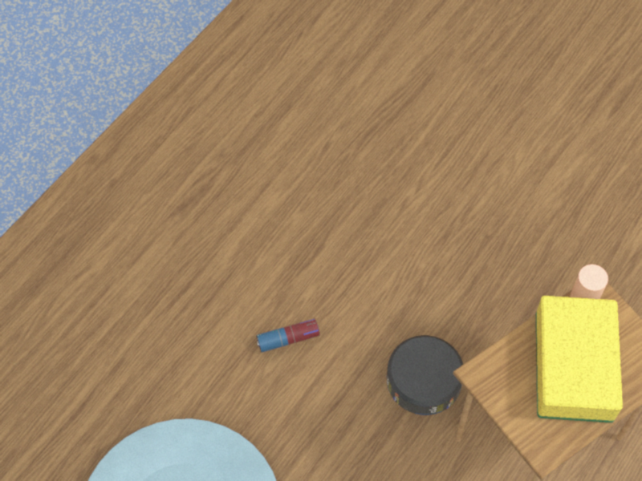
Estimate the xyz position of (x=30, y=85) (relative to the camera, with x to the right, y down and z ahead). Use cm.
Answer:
(-63.1, -33.8, 250.1)

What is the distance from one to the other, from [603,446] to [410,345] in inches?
9.34

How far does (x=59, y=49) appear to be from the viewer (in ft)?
8.354

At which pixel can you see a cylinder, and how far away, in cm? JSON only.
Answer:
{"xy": [590, 282], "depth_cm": 107.9}

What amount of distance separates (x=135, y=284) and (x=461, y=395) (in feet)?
1.324

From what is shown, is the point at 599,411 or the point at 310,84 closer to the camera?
the point at 599,411

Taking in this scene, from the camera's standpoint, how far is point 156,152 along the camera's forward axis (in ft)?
4.751

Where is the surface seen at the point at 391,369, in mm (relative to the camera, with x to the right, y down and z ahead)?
(77, 142, 1268)

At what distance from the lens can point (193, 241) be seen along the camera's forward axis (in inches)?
54.60

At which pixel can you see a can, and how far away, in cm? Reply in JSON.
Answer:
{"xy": [424, 374], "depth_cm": 126.4}

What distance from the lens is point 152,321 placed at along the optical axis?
1.337 m

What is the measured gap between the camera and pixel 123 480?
123.8cm

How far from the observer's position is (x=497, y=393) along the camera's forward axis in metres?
1.077

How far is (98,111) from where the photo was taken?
8.088ft

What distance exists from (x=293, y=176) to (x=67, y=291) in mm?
308

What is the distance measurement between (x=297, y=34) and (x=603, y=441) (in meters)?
0.660

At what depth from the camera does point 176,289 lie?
53.43 inches

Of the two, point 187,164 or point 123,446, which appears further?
point 187,164

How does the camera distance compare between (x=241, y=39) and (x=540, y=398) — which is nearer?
(x=540, y=398)
